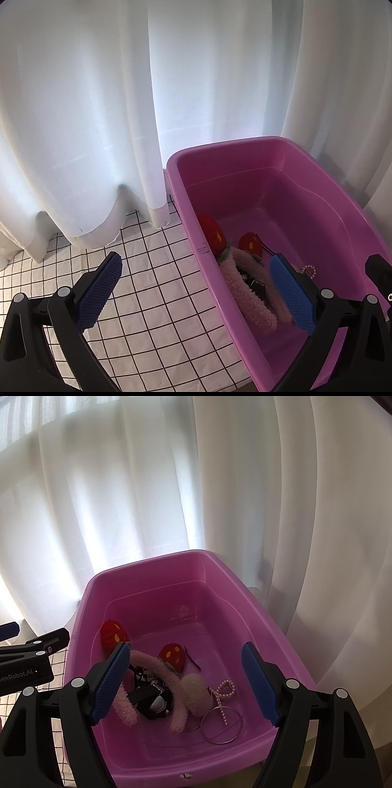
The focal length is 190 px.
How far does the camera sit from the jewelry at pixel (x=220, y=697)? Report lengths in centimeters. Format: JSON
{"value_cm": 29.4}
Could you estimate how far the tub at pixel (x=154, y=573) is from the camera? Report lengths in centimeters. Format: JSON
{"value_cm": 35.9}
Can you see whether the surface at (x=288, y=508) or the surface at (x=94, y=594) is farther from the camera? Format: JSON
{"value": "surface at (x=94, y=594)"}
